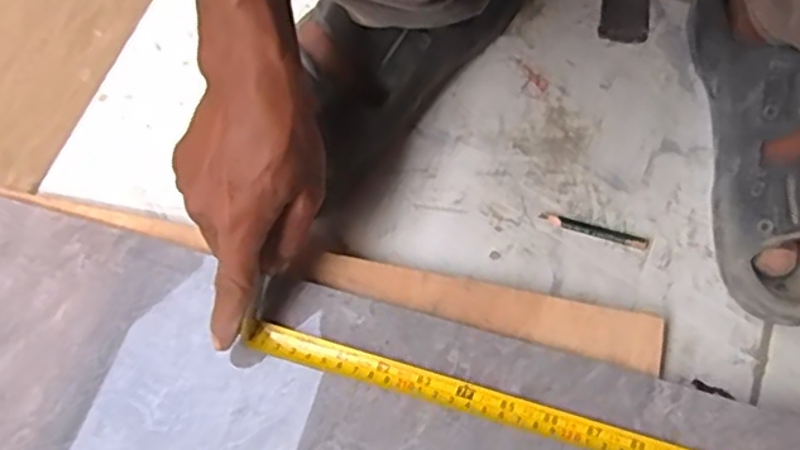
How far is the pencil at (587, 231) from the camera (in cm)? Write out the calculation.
Edge pixels: (540, 216), (649, 246)
True size across the line of sight: about 7.6 cm
Size in pixels = sqrt((649 - 540)^2 + (246 - 216)^2) = 113 px
Focal length: about 740 px
Depth = focal length * true size / size in pixels = 740 * 7.6 / 113 = 49.8 cm
